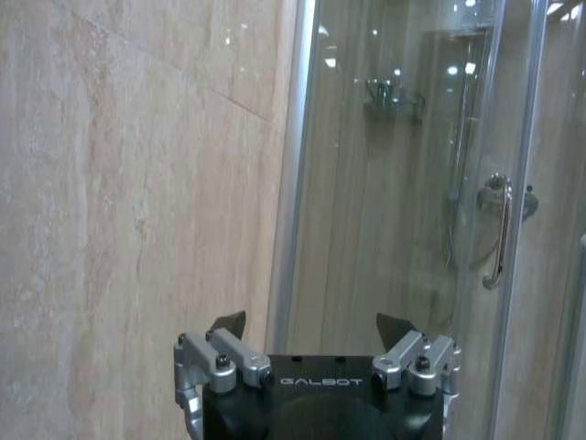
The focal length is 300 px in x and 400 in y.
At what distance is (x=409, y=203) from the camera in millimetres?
621

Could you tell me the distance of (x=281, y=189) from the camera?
645mm

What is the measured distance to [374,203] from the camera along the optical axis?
64.9cm

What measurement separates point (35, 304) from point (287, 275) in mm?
479

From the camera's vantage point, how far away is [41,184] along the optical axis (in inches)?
10.34

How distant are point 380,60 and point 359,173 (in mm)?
188

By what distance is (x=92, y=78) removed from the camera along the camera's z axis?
28.6 cm

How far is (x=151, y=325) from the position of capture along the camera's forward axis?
38.8 cm

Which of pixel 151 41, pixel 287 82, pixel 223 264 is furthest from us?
pixel 287 82

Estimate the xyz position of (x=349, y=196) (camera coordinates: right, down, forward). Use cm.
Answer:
(11.3, -4.7, 67.1)

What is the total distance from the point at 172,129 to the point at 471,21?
0.565 meters

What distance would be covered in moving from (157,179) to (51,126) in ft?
0.375

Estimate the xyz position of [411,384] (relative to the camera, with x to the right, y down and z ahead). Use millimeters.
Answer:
(48, 51, 127)

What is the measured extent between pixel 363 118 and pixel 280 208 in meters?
0.235

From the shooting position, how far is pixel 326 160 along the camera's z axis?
68.8cm

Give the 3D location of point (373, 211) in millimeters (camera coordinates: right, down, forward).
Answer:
(162, -21, 651)

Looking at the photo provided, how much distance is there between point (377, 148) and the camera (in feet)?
2.120

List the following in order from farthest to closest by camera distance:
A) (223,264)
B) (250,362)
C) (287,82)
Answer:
(287,82)
(223,264)
(250,362)

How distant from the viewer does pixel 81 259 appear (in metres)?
0.300

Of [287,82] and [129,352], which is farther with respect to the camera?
[287,82]

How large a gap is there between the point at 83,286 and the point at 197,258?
156mm

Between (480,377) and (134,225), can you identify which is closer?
(134,225)

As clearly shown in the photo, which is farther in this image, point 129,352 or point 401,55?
point 401,55
